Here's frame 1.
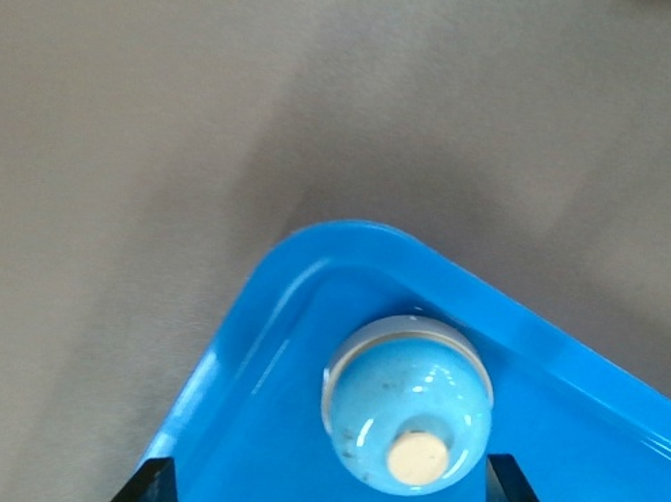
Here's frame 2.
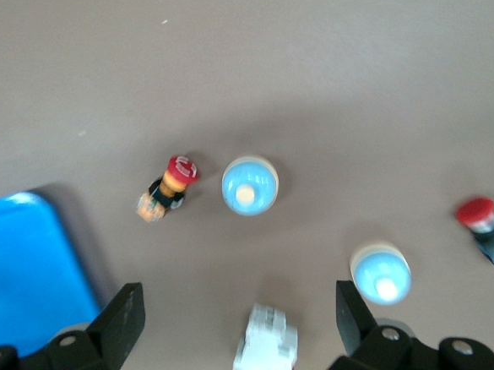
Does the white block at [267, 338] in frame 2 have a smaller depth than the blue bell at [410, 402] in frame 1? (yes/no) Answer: no
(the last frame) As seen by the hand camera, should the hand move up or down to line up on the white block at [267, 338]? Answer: down
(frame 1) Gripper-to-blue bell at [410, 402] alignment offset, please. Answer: right: 2.5 cm / up: 1.7 cm
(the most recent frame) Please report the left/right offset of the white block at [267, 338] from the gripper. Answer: right: 2.0 cm
